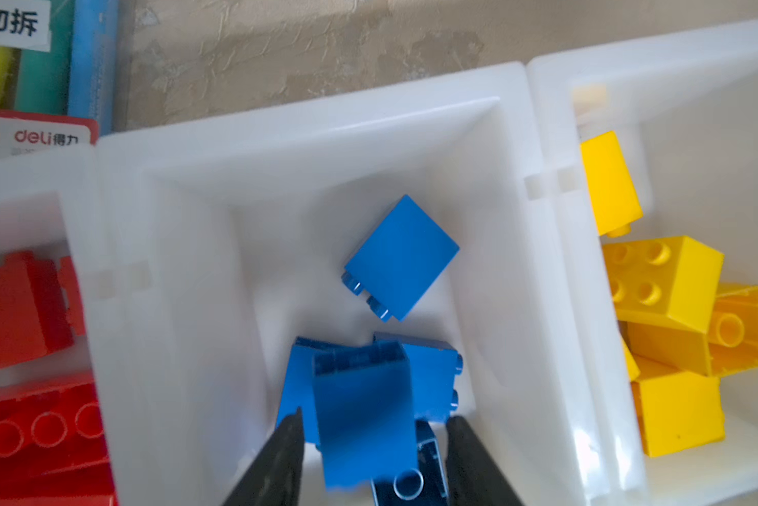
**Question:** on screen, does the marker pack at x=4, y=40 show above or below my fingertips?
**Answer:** Above.

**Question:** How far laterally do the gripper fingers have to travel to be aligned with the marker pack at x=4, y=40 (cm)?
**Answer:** Left: 15 cm.

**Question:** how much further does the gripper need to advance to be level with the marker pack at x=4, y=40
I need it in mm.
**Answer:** 104 mm.

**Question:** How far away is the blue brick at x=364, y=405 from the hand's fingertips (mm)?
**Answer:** 18 mm.

